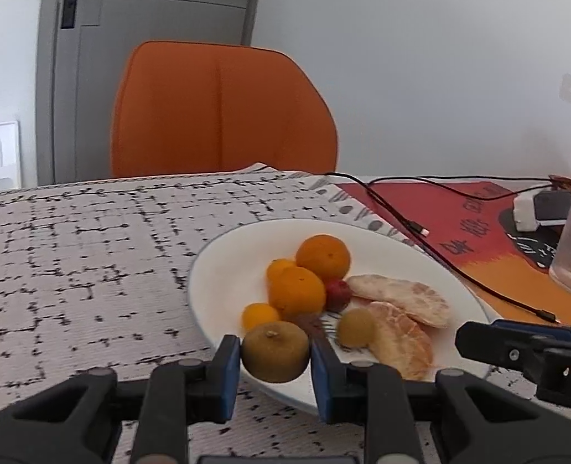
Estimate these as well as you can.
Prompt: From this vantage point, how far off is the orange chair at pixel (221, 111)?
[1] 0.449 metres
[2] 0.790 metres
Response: [2] 0.790 metres

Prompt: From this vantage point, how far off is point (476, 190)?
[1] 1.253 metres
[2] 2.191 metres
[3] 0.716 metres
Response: [3] 0.716 metres

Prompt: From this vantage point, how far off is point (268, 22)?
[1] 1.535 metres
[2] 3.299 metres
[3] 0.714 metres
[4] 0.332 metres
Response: [1] 1.535 metres

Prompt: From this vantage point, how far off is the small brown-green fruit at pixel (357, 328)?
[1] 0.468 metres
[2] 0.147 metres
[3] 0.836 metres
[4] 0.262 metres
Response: [4] 0.262 metres

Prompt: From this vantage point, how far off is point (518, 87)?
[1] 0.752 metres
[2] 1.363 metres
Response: [1] 0.752 metres

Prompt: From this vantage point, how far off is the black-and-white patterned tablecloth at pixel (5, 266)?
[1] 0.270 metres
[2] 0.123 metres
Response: [1] 0.270 metres

